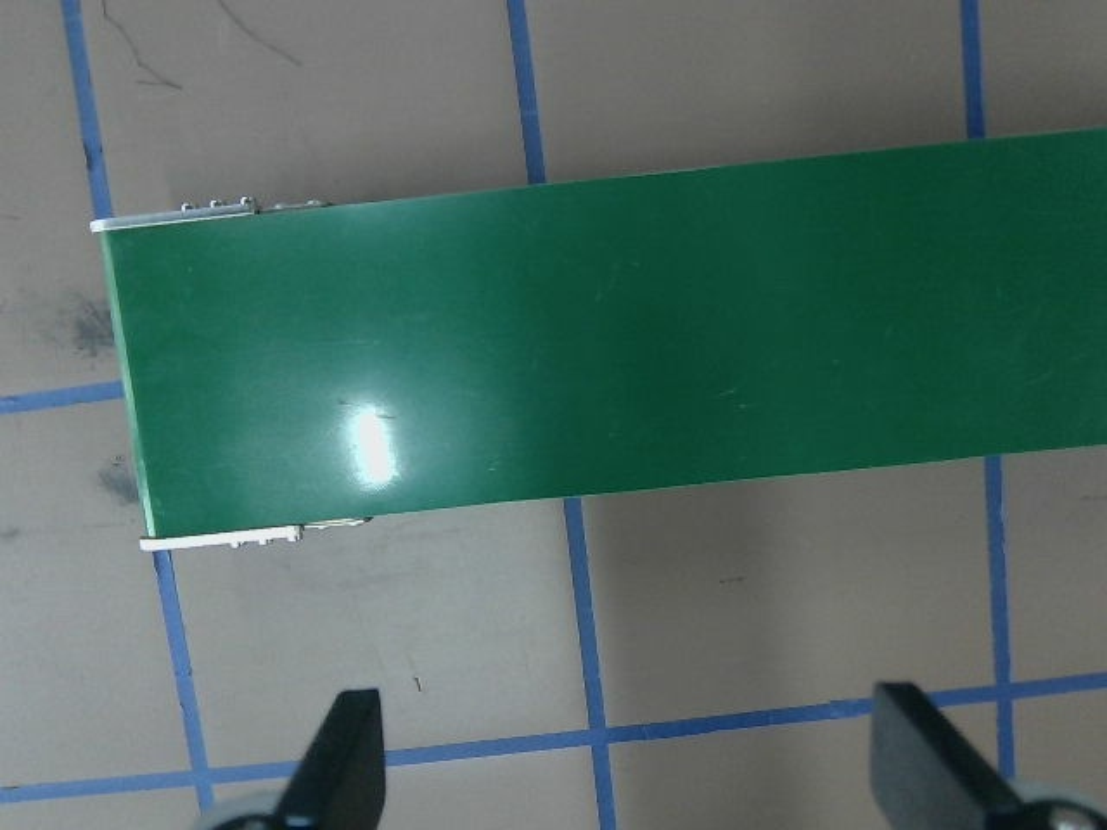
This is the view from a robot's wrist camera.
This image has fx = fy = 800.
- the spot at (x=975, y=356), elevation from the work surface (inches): 3
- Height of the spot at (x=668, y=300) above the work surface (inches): 3
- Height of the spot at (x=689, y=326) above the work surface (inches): 3
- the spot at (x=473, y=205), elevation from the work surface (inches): 3
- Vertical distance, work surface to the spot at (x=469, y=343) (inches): 3
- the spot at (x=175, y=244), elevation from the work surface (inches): 3
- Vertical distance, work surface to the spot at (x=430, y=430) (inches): 3
